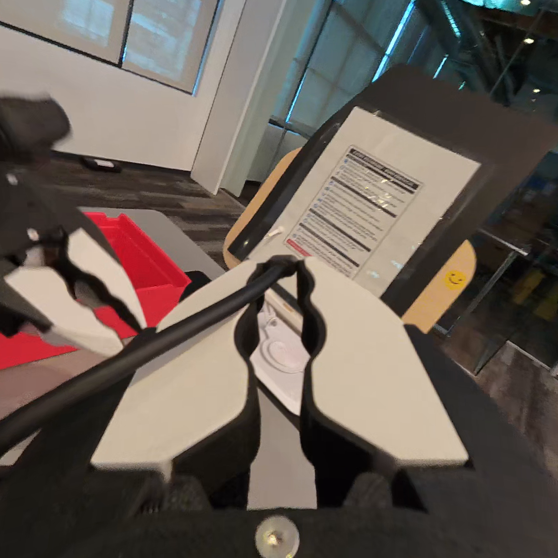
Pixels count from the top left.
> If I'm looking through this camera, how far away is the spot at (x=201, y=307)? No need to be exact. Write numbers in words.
ten centimetres
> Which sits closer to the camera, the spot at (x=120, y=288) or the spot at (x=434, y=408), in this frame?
the spot at (x=434, y=408)
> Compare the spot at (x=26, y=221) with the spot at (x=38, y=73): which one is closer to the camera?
the spot at (x=26, y=221)
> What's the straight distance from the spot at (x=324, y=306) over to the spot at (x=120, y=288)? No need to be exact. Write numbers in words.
twenty-three centimetres
